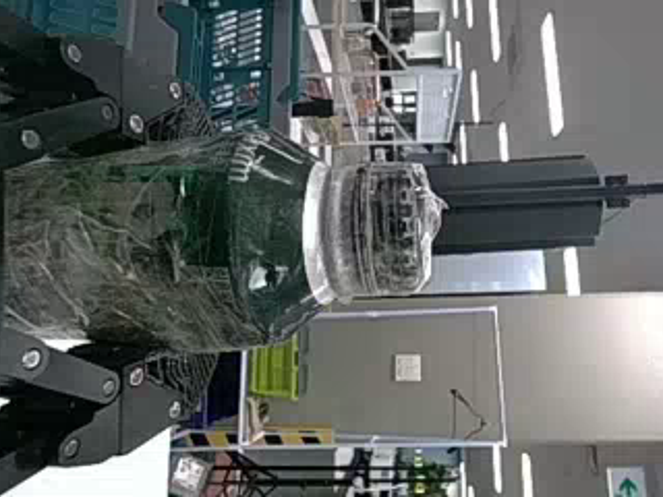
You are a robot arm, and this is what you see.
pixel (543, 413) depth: 6.5 feet
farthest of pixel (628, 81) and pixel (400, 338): pixel (628, 81)
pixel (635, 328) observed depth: 6.5 feet
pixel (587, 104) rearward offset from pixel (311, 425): 4.1 feet
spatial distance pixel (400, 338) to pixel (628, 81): 7.7 feet
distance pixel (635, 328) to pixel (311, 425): 5.3 feet
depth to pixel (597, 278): 10.6 feet
